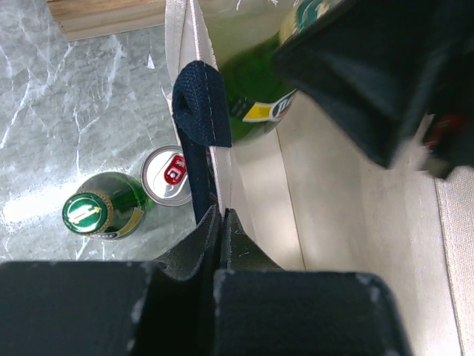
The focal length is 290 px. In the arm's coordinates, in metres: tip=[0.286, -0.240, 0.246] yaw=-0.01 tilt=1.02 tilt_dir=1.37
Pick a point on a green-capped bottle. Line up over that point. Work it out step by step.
Green-capped bottle: pixel (106, 209)
Spot straight below the gripper: (179, 212)
Offset right in the picture ≈ -0.063 m
Offset up in the picture ≈ 0.002 m
Picture right, in the arm's axes = (cos(yaw), sin(yaw)) = (cos(-0.01), sin(-0.01)) = (1.000, -0.010)
Picture up, in the arm's axes = (-sin(yaw), cos(yaw)) = (0.010, 1.000)
Move = offset right × picture right + offset up × picture up = -0.063 × (1.000, -0.010) + 0.002 × (0.010, 1.000) = (-0.063, 0.003) m
Goal = tip + move = (0.286, -0.240) + (-0.063, 0.003) = (0.223, -0.237) m
Distance to move = √((-0.063)² + 0.003²) = 0.063 m
Lined up already (within 0.02 m)? 0.063 ≥ 0.02, so no
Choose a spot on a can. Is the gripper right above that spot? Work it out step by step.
Can: pixel (165, 182)
Spot straight below the gripper: (179, 212)
Offset right in the picture ≈ -0.025 m
Offset up in the picture ≈ 0.026 m
Picture right, in the arm's axes = (cos(yaw), sin(yaw)) = (cos(-0.01), sin(-0.01)) = (1.000, -0.010)
Picture up, in the arm's axes = (-sin(yaw), cos(yaw)) = (0.010, 1.000)
Move = offset right × picture right + offset up × picture up = -0.025 × (1.000, -0.010) + 0.026 × (0.010, 1.000) = (-0.025, 0.026) m
Goal = tip + move = (0.286, -0.240) + (-0.025, 0.026) = (0.261, -0.214) m
Distance to move = √((-0.025)² + 0.026²) = 0.036 m
Lined up (within 0.02 m)? 0.036 ≥ 0.02, so no
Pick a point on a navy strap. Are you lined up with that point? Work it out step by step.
Navy strap: pixel (200, 107)
Spot straight below the gripper: (179, 212)
Offset right in the picture ≈ -0.018 m (measured in the arm's xy plane; from this camera angle, the point appears right of the landing spot)
Offset up in the picture ≈ 0.046 m
Picture right, in the arm's axes = (cos(yaw), sin(yaw)) = (cos(-0.01), sin(-0.01)) = (1.000, -0.010)
Picture up, in the arm's axes = (-sin(yaw), cos(yaw)) = (0.010, 1.000)
Move = offset right × picture right + offset up × picture up = -0.018 × (1.000, -0.010) + 0.046 × (0.010, 1.000) = (-0.018, 0.046) m
Goal = tip + move = (0.286, -0.240) + (-0.018, 0.046) = (0.268, -0.194) m
Distance to move = √((-0.018)² + 0.046²) = 0.049 m
Lined up (within 0.02 m)? 0.049 ≥ 0.02, so no
